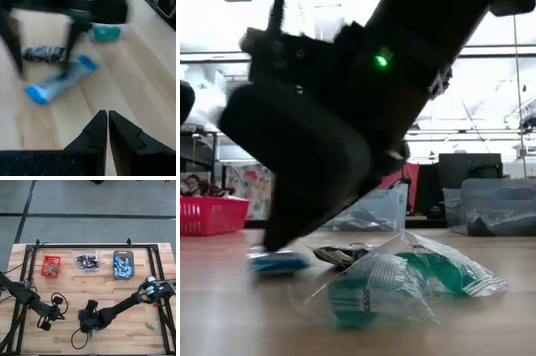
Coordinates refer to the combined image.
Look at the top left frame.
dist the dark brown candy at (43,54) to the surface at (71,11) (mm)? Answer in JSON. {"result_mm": 82}
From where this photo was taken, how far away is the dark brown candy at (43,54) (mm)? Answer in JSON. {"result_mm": 231}
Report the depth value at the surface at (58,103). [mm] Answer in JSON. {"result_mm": 199}
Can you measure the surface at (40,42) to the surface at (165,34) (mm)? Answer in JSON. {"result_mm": 205}
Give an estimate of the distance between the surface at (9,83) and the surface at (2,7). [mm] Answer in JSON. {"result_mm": 95}
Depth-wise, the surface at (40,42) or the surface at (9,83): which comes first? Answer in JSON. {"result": "surface at (9,83)"}
